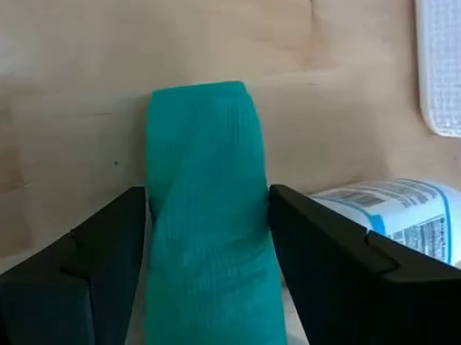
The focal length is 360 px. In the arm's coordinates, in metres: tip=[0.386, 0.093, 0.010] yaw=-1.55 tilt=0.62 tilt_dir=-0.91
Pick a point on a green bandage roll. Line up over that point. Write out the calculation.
Green bandage roll: at (208, 202)
Going straight down, the gripper lands at: (213, 207)
Error right in the picture ≈ -0.006 m
Error up in the picture ≈ 0.003 m
Picture right, in the arm's axes = (cos(yaw), sin(yaw)) = (cos(-1.55), sin(-1.55)) = (0.021, -1.000)
Picture up, in the arm's axes = (-sin(yaw), cos(yaw)) = (1.000, 0.021)
Move = error right * picture right + error up * picture up = -0.006 * (0.021, -1.000) + 0.003 * (1.000, 0.021) = (0.003, 0.006) m
Goal = tip + move = (0.386, 0.093) + (0.003, 0.006) = (0.389, 0.099) m
Distance to move = sqrt(0.003^2 + 0.006^2) = 0.007 m
Lined up before moving (within 0.02 m)? 0.007 < 0.02, so yes
